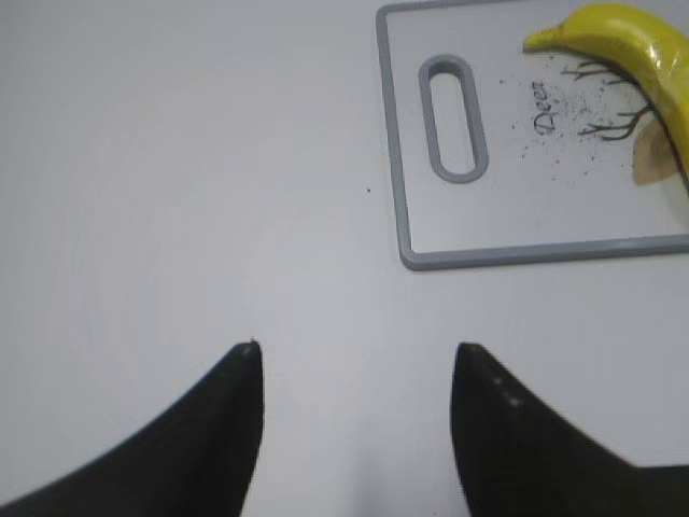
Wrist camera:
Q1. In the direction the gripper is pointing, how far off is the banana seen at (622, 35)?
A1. 11.7 in

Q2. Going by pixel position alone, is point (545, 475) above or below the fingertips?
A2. below

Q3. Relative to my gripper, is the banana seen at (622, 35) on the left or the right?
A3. right

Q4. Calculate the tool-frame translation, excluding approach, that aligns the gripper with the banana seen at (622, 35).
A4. right: 7.3 in, then up: 3.1 in

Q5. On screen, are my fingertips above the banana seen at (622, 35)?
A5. no

